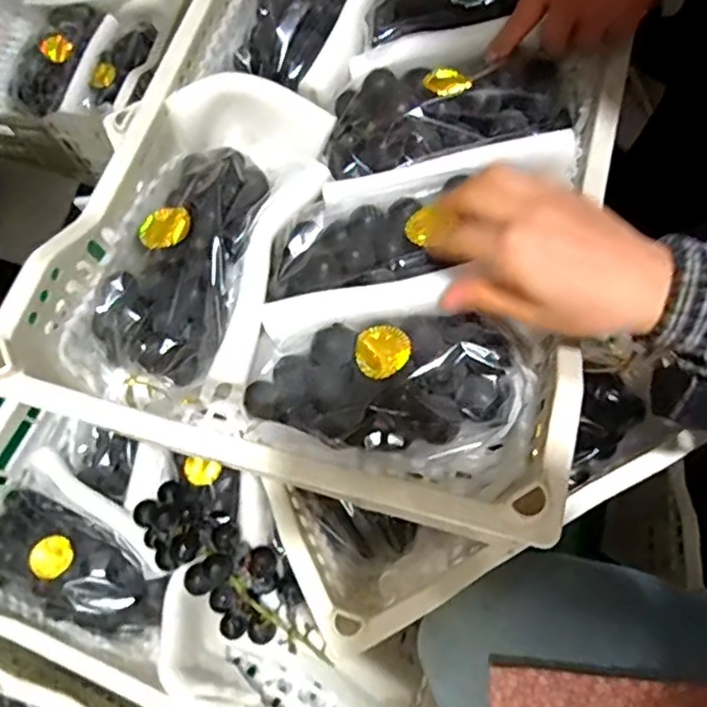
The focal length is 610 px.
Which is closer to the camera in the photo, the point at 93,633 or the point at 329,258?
the point at 329,258

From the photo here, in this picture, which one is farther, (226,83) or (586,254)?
(226,83)

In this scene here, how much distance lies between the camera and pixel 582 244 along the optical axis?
31.0 centimetres

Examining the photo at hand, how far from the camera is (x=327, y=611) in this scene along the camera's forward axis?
0.445 metres

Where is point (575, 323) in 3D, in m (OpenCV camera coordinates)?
(0.119, -0.017, 0.325)

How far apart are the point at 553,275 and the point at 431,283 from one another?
112 millimetres

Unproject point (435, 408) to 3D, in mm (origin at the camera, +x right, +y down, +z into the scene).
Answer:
(52, 34, 393)

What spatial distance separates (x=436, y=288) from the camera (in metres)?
0.414

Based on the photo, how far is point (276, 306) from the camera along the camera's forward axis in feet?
1.429

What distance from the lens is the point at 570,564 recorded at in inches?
19.28

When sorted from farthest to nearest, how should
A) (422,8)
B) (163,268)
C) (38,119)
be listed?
(38,119), (422,8), (163,268)

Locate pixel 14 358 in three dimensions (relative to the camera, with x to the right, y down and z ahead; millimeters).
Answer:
(-199, 2, 370)

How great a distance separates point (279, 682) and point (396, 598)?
0.274 meters

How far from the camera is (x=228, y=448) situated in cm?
37.8

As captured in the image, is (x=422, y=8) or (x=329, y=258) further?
(x=422, y=8)

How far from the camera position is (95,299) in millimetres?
430

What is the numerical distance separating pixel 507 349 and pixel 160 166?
0.299 m

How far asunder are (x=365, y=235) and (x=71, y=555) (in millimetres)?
442

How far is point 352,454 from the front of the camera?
41.9 cm

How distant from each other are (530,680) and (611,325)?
26.7 centimetres

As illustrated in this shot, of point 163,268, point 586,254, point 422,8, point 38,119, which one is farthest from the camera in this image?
point 38,119

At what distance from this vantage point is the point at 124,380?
1.416ft

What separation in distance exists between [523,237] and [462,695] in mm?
362
